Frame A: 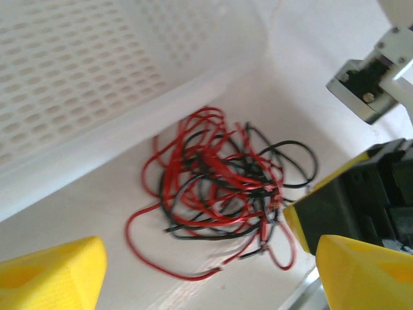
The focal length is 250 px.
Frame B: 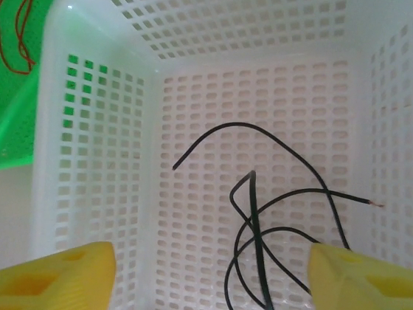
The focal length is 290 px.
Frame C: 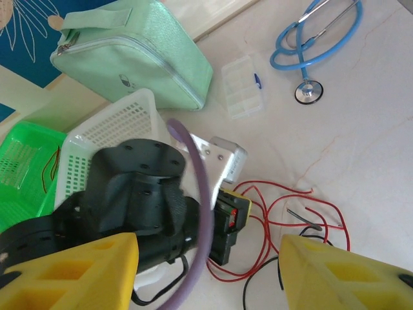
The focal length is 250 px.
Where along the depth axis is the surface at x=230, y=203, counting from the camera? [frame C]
Maybe 27.1 centimetres.

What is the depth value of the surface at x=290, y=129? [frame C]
About 42.4 centimetres.

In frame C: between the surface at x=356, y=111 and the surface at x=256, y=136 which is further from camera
It's the surface at x=256, y=136.

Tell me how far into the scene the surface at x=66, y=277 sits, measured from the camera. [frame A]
7.1 centimetres from the camera.

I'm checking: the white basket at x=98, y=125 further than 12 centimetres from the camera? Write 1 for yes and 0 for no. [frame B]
1

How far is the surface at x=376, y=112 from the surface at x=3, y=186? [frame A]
20.7 centimetres

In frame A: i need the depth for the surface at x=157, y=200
I'd estimate 23.1 centimetres.

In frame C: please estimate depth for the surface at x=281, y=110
About 44.5 centimetres from the camera.

